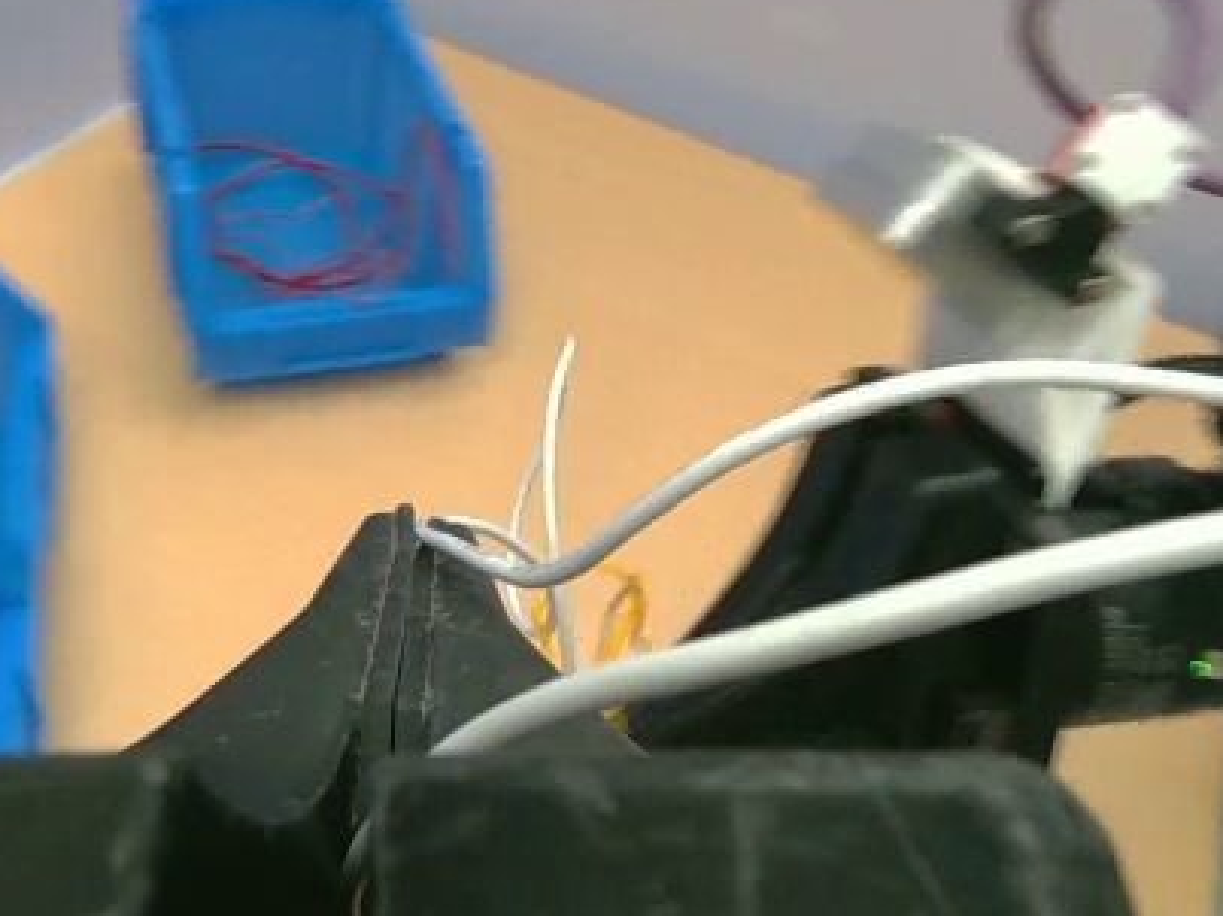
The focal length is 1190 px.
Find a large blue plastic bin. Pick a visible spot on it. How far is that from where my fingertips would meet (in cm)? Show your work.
Where the fingertips would meet: at (420, 540), depth ≈ 14.9 cm
Large blue plastic bin: at (314, 68), depth ≈ 72.2 cm
Forward = object depth - fingertip depth = 72.2 - 14.9 = 57.3 cm
Right of the fingertips ≈ -8.7 cm
Down from the fingertips ≈ -22.5 cm
Straight-line distance = √(forward² + right² + down²) = √(57.3² + (-8.7)² + (-22.5)²) = 62.2 cm
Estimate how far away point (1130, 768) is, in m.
0.50
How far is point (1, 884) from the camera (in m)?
0.03
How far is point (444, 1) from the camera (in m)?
0.90
